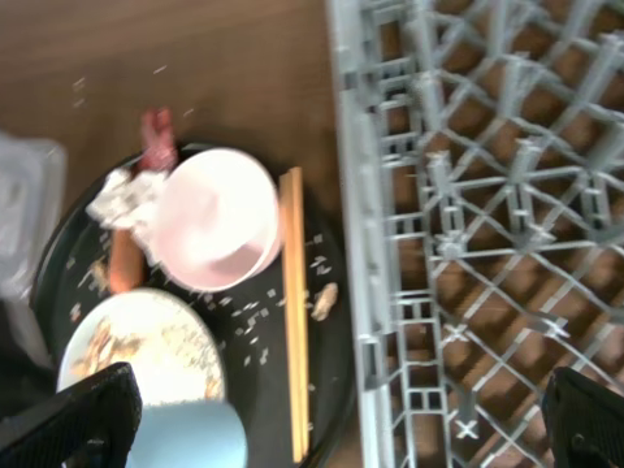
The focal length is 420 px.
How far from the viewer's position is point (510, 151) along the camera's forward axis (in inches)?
12.46

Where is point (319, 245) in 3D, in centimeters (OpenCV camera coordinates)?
(0.7, 1.0, 37.1)

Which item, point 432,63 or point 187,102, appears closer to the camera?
point 432,63

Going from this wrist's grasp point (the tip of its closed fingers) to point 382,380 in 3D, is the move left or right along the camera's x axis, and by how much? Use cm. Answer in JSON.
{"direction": "right", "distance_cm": 3.9}

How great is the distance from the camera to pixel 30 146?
0.49 m

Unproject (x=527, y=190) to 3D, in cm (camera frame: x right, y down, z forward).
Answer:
(16.1, -3.3, 30.6)

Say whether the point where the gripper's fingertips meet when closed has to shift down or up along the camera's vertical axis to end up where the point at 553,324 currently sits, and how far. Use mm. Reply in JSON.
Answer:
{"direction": "down", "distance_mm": 30}

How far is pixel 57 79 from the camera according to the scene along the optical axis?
52.8 cm

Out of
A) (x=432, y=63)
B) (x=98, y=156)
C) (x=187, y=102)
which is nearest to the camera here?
(x=432, y=63)

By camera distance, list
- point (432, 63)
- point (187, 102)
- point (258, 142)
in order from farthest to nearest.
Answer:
1. point (187, 102)
2. point (258, 142)
3. point (432, 63)

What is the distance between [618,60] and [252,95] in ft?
1.03

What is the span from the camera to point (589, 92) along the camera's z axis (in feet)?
0.94

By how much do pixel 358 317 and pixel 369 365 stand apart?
1.19 inches

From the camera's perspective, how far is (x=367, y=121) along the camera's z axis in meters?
0.31

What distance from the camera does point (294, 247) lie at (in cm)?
35.8

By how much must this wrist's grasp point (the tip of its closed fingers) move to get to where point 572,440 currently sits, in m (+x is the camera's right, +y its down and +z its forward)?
(0.047, 0.007, -0.014)

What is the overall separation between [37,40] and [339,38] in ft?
1.53

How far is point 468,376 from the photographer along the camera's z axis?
1.019ft

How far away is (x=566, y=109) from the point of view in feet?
1.01

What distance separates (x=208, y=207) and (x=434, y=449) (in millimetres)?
281

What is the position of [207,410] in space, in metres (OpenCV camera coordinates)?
(-0.062, 0.105, 0.255)

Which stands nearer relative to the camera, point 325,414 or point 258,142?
point 325,414

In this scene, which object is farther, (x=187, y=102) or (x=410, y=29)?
(x=187, y=102)

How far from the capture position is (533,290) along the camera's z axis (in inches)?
11.92

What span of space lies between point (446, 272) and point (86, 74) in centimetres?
47.2

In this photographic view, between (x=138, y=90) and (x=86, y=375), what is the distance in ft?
1.01

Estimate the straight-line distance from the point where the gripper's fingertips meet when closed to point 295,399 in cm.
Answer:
27.7
